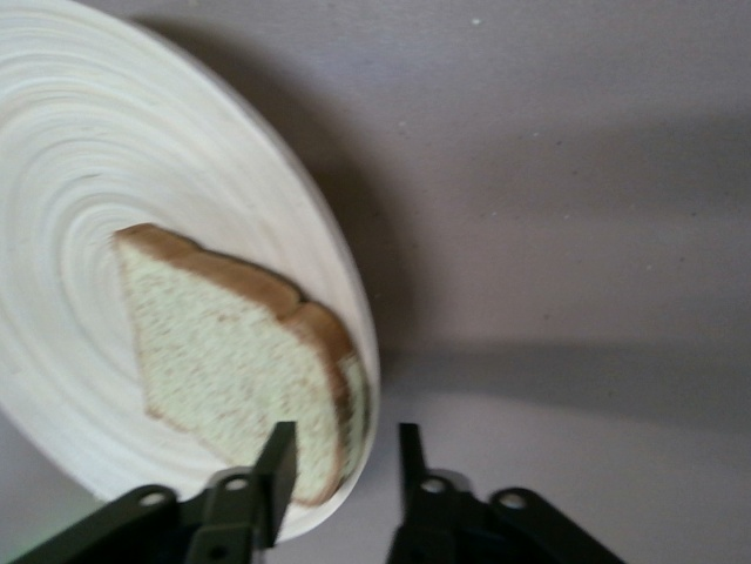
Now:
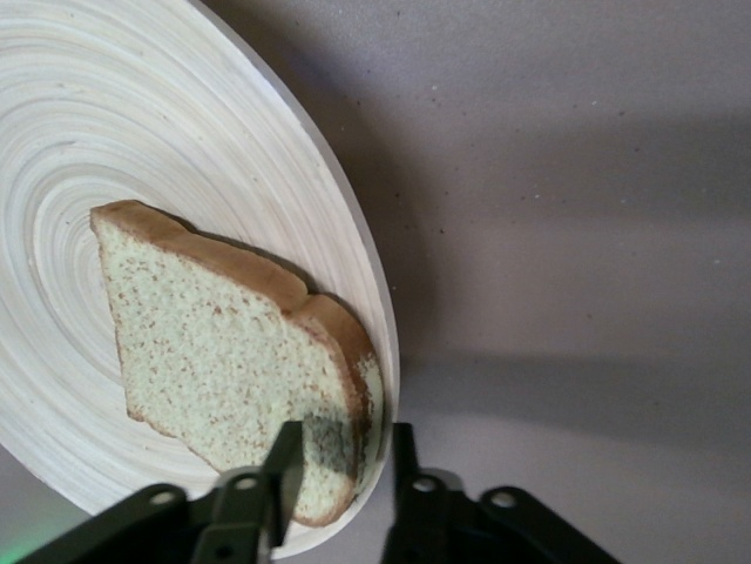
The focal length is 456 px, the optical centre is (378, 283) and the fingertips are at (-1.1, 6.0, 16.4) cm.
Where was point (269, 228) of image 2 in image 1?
[264, 246]
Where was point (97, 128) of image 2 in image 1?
[117, 163]
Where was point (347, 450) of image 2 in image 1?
[333, 435]
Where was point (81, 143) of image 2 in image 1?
[103, 176]
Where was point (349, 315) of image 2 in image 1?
[332, 319]
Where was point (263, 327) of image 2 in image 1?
[260, 331]
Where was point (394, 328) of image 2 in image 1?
[373, 329]
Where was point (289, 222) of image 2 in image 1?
[280, 241]
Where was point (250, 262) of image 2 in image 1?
[249, 276]
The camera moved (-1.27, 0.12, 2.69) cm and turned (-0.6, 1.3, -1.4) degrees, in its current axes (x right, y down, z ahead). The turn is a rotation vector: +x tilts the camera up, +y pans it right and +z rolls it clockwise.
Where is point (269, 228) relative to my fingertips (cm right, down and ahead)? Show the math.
In image 1: (264, 246)
Lens distortion: small
Without the rotation = (264, 246) rotated by (0.6, -1.3, 1.4) degrees = (254, 238)
Shift in x = 254 - 269 = -15 px
Pixels from centre = 254 - 378 = -124 px
Depth = (focal length * move right - pixels from centre * move ahead) / shift = (456 * (-1.27) - (-124) * 2.69) / (-15) = (-579.12 - (-333.56)) / (-15) = -245.56 / (-15) = 16.4 cm
Right of the camera = (x - centre x) * depth / focal length = (269 - 378) * 16.4 / 456 = -3.9 cm
Down from the camera = (y - centre y) * depth / focal length = (228 - 283) * 16.4 / 456 = -2.0 cm
Offset = (right, down, depth) - fingertips = (-3.9, -2.0, 16.4) - (-1.1, 6.0, 16.4) = (-2.8, -8.0, 0.0) cm
Would closing now pinch that exact spot? no
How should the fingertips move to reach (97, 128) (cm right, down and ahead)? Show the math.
In image 1: (117, 163)
Lens distortion: small
Without the rotation = (117, 163) rotated by (0.6, -1.3, 1.4) degrees = (105, 150)
Shift in y = 150 - 128 = 22 px
Pixels from centre = 150 - 283 = -133 px
Depth = (focal length * move down - pixels from centre * move ahead) / shift = (456 * 0.12 - (-133) * 2.69) / 22 = (54.72 - (-357.77)) / 22 = 412.49 / 22 = 18.7 cm
Right of the camera: about -11.6 cm
Down from the camera: about -6.5 cm
Offset = (right, down, depth) - fingertips = (-11.6, -6.5, 18.7) - (-1.1, 6.0, 16.4) = (-10.5, -12.5, 2.3) cm
Would closing now pinch that exact spot? no
